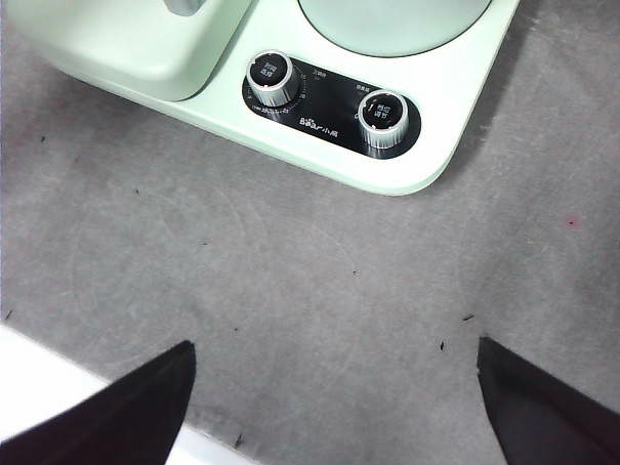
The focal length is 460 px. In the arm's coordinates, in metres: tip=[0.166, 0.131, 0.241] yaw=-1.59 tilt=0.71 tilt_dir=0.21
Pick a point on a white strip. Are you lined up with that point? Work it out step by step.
White strip: pixel (39, 387)
Spot straight below the gripper: (393, 381)
Error right in the image ≈ -0.275 m
Error up in the image ≈ -0.007 m
Image right, in the arm's axes = (cos(yaw), sin(yaw)) = (cos(-1.59), sin(-1.59)) = (-0.019, -1.000)
Image up, in the arm's axes = (-sin(yaw), cos(yaw)) = (1.000, -0.019)
Move = error right × image right + error up × image up = -0.275 × (-0.019, -1.000) + (-0.007) × (1.000, -0.019) = (-0.002, 0.275) m
Goal = tip + move = (0.166, 0.131) + (-0.002, 0.275) = (0.164, 0.406) m
Distance to move = √((-0.002)² + 0.275²) = 0.275 m
Lined up (within 0.02 m)? 0.275 ≥ 0.02, so no
